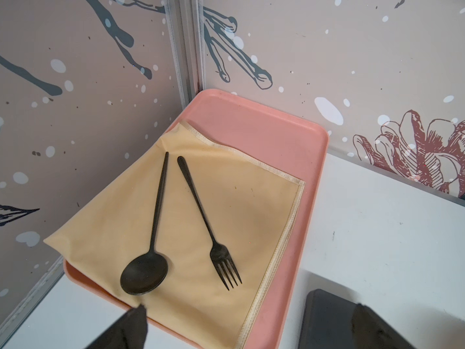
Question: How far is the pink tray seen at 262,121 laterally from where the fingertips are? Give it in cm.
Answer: 2.6 centimetres right

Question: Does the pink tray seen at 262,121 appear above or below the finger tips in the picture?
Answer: above

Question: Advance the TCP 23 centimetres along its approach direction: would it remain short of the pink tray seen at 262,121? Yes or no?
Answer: yes

